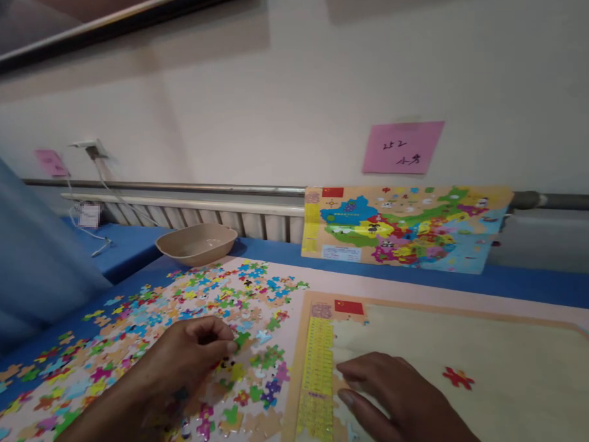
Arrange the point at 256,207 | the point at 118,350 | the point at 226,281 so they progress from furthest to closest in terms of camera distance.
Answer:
the point at 256,207, the point at 226,281, the point at 118,350

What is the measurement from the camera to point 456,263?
54.5 centimetres

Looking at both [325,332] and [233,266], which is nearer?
[325,332]

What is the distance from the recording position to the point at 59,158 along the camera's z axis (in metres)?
0.844

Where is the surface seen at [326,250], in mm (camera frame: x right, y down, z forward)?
(87, 113, 595)

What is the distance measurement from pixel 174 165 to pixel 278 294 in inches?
27.20

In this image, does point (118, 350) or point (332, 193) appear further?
point (332, 193)

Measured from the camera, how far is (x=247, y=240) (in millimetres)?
722

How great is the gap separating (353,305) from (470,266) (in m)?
0.334

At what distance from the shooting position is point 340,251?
23.22 inches

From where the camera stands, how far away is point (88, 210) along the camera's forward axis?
851 millimetres

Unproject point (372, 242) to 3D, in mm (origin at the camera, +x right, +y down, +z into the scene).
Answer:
(199, 74, 562)

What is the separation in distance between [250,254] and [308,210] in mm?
253

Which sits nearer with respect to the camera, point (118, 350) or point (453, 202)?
point (118, 350)

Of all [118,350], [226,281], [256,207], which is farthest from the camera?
[256,207]

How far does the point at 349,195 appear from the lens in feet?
1.797

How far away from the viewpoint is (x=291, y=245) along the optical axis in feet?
2.253

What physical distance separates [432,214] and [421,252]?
0.125m

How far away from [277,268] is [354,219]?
0.877 ft

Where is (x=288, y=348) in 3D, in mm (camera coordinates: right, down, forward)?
(-10, 280, 332)

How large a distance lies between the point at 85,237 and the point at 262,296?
0.850m

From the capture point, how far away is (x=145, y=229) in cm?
84.8

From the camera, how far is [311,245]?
604 millimetres
